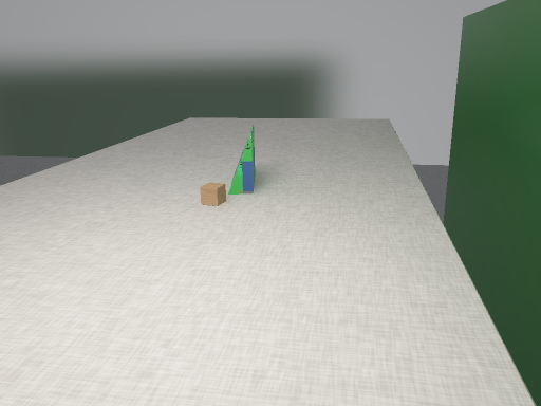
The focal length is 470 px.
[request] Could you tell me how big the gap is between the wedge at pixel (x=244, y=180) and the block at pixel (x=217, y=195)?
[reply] 3.4cm.
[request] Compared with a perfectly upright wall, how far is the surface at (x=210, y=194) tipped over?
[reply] 1 deg.
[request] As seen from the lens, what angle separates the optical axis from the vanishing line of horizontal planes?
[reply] 17 deg.
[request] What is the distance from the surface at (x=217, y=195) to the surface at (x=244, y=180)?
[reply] 7.1cm.
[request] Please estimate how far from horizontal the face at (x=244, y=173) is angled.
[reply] 90 deg.
